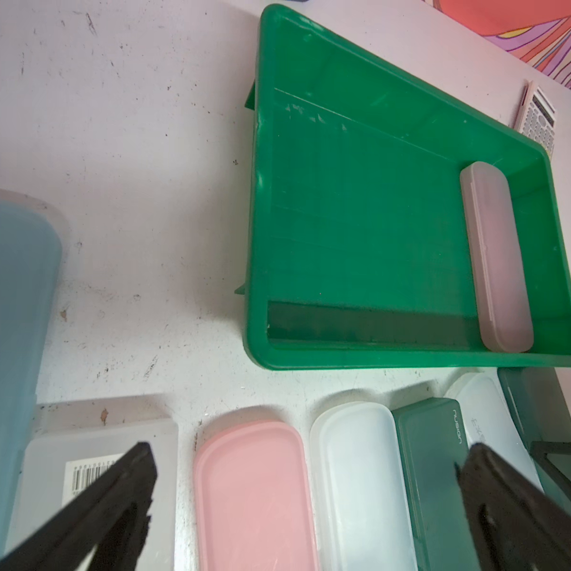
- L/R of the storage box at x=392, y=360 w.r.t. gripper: right
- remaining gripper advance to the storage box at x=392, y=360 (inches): 4.5
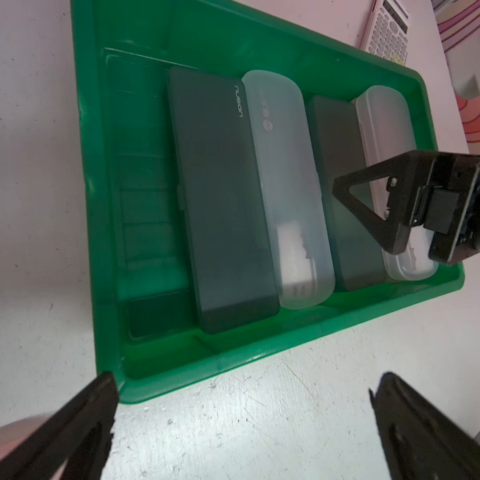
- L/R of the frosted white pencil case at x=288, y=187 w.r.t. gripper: right
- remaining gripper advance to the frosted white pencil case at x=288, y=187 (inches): 7.2
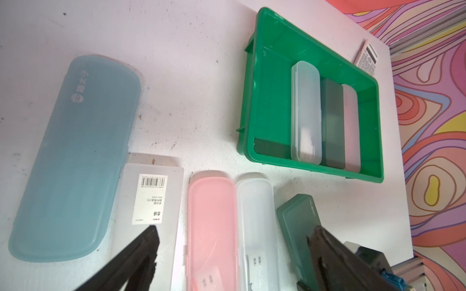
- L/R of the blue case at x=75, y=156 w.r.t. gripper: left
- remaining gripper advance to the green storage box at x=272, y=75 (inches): 11.9
